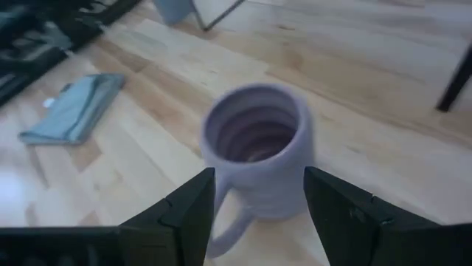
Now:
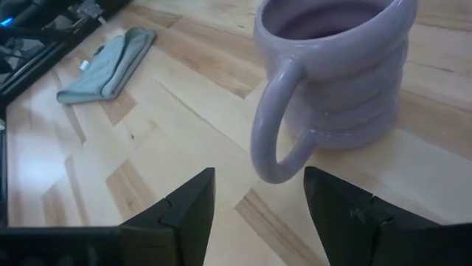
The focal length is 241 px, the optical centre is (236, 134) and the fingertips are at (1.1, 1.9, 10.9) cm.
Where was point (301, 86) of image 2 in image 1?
[233, 188]
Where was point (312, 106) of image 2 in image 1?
[244, 196]
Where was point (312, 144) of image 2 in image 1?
[251, 215]
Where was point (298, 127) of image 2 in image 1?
[237, 205]
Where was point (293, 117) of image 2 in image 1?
[233, 199]
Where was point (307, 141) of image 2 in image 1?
[247, 213]
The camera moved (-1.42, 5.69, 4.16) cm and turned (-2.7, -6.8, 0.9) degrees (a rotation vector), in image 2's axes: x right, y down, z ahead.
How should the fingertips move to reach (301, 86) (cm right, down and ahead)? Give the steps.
Match in image 1: (233, 188)
Lens distortion: small
Without the rotation = (233, 188) rotated by (2.7, 6.8, -0.9) degrees = (262, 176)
Disparity in y = 176 − 86 = 90 px
Pixels from centre = 176 − 134 = 42 px
Depth = (focal length × move down − pixels from centre × move ahead) / disparity = (241 × 5.69 − 42 × 4.16) / 90 = (1371.29 − 174.72) / 90 = 1196.57 / 90 = 13.3 cm
Right of the camera = (x − centre x) × depth / focal length = (301 − 236) × 13.3 / 241 = 3.6 cm
Down from the camera = (y − centre y) × depth / focal length = (86 − 134) × 13.3 / 241 = -2.6 cm
Offset = (right, down, depth) − fingertips = (3.6, -2.6, 13.3) − (1.1, 1.9, 10.9) = (2.5, -4.5, 2.4) cm
Would the fingertips close on that exact spot? no
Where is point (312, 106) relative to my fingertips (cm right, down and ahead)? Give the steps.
Match in image 1: (244, 196)
Lens distortion: small
Without the rotation = (244, 196) rotated by (2.7, 6.8, -0.9) degrees = (274, 184)
Disparity in y = 184 − 106 = 78 px
Pixels from centre = 184 − 134 = 50 px
Depth = (focal length × move down − pixels from centre × move ahead) / disparity = (241 × 5.69 − 50 × 4.16) / 78 = (1371.29 − 208) / 78 = 1163.29 / 78 = 14.9 cm
Right of the camera = (x − centre x) × depth / focal length = (312 − 236) × 14.9 / 241 = 4.7 cm
Down from the camera = (y − centre y) × depth / focal length = (106 − 134) × 14.9 / 241 = -1.7 cm
Offset = (right, down, depth) − fingertips = (4.7, -1.7, 14.9) − (1.1, 1.9, 10.9) = (3.6, -3.6, 4.0) cm
Would the fingertips close on that exact spot? no
